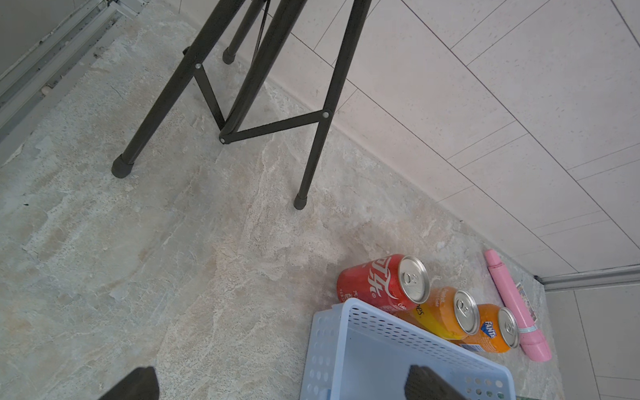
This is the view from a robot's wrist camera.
**Find the distance between point x=183, y=265 and point x=270, y=154. (Unit: mm)**
203 mm

**What is the distance between the camera and point x=8, y=287 in mm?**
192 mm

**Point x=386, y=197 vs point x=183, y=265: is the first one nearer the camera? Reply YES or NO.**
NO

